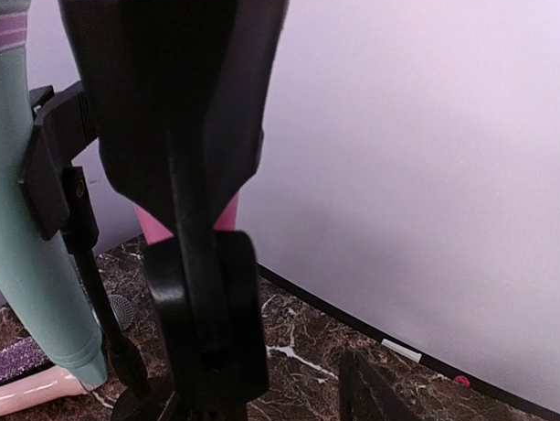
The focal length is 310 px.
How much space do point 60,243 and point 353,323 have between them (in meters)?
0.423

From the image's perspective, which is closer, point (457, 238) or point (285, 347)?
point (457, 238)

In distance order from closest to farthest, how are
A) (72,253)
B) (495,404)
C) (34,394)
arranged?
(72,253) < (34,394) < (495,404)

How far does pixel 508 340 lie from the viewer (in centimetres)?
28.9

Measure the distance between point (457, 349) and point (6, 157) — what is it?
0.462 meters

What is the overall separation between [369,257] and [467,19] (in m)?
0.294

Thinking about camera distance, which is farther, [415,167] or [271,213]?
[271,213]

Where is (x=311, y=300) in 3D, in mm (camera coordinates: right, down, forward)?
(49, 141, 476)

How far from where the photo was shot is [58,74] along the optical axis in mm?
364

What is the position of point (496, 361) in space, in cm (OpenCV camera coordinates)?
(28.2, 19.5, 30.7)

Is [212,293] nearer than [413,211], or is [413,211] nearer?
[212,293]

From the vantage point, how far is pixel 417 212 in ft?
1.056

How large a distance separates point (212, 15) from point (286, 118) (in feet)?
1.202

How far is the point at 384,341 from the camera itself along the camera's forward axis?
1.294 ft

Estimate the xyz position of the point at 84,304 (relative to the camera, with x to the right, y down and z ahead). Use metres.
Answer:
(-0.083, 0.040, 0.111)

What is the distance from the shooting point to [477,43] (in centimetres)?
21.8

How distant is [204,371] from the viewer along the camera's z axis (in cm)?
5.5

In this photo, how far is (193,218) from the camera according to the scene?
0.166 feet

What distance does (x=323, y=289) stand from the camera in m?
0.460

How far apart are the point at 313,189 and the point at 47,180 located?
0.343 meters

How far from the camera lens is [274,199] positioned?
45.2 cm

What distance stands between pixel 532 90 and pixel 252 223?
422mm

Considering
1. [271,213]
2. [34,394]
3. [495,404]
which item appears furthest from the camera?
[271,213]
